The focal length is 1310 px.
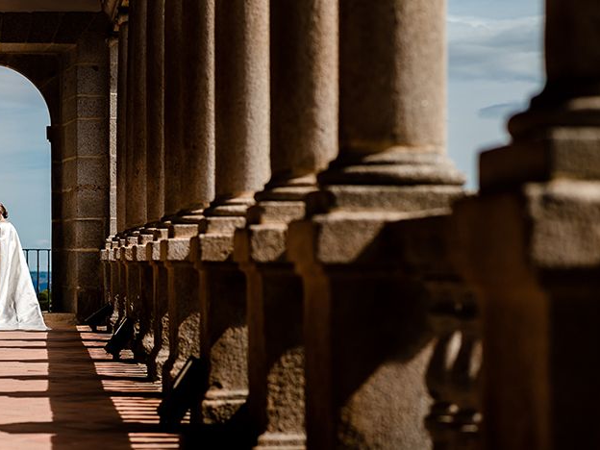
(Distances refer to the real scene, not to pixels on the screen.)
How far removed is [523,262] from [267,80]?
18.7 feet

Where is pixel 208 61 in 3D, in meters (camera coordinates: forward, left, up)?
(10.45, 0.73, 1.31)

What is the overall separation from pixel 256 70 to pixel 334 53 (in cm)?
172

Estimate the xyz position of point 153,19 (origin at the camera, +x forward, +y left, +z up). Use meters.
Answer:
(15.22, 1.70, 2.38)

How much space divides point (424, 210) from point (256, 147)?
3.58m

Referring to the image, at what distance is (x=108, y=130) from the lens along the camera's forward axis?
74.2 feet

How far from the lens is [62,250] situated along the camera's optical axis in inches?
903

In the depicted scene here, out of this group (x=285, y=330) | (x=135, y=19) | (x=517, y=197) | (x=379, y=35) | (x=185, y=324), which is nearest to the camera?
(x=517, y=197)

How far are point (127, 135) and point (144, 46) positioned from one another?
2.39 metres

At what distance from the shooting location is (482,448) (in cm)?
353

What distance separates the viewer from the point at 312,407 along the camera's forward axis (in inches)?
213

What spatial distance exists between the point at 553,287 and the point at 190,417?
5.88m

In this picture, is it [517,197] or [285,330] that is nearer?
[517,197]

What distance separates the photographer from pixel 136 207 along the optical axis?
1748 centimetres

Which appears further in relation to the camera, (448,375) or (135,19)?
(135,19)

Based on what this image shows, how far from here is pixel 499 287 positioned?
3.22 m

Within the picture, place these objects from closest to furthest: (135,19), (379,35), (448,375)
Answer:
1. (448,375)
2. (379,35)
3. (135,19)

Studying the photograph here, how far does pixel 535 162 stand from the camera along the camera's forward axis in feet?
10.4

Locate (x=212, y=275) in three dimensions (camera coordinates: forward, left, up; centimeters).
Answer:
(853, 57, -33)

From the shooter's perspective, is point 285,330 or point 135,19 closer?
point 285,330

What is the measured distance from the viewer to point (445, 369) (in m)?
4.42

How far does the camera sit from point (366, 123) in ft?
17.2

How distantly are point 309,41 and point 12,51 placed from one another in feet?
57.4
